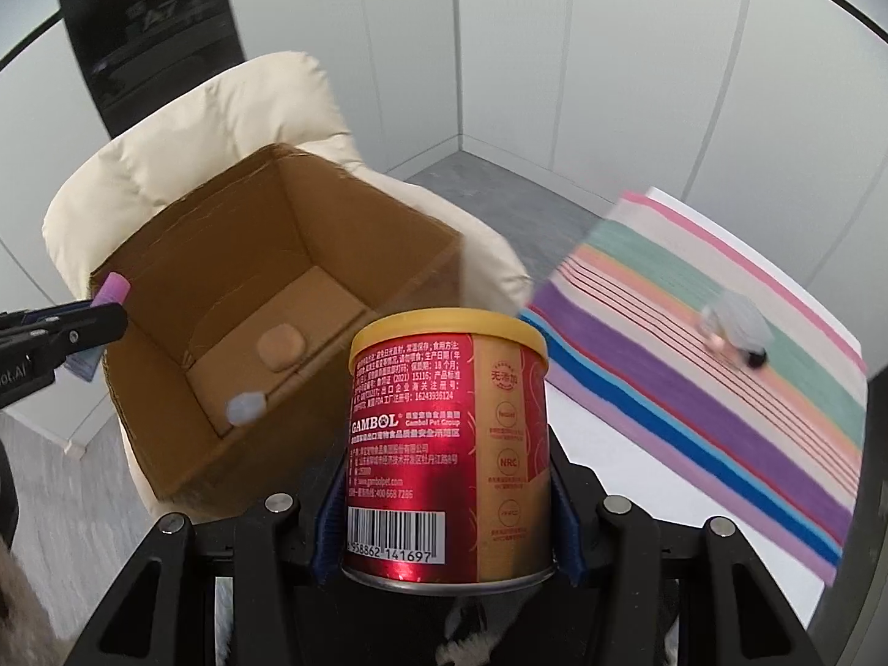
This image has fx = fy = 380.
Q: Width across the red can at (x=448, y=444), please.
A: 5.0 cm
